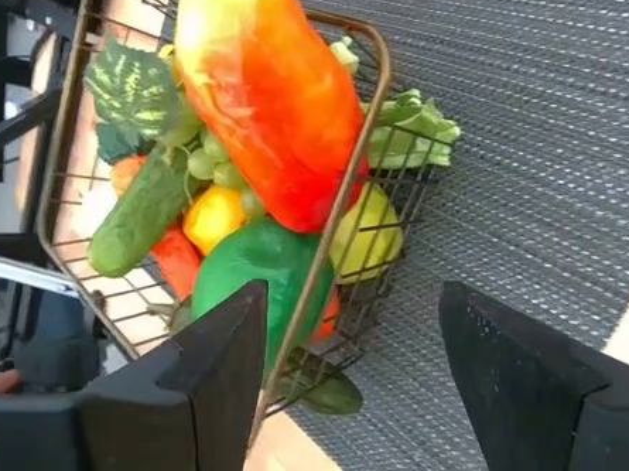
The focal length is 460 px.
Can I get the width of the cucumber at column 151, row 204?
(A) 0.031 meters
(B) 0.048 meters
A
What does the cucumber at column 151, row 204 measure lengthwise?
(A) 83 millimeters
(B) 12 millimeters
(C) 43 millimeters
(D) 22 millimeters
A
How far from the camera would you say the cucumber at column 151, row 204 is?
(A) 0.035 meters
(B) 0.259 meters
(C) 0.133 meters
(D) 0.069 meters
B
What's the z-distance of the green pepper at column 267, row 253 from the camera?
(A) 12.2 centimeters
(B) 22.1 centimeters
B
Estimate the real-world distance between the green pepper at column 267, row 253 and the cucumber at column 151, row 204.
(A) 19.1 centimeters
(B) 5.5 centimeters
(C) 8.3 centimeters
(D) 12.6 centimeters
C
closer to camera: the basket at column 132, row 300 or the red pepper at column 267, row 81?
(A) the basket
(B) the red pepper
B
